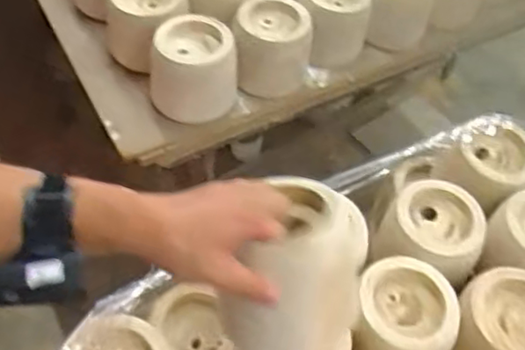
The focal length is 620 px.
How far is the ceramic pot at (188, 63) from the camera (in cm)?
99.7
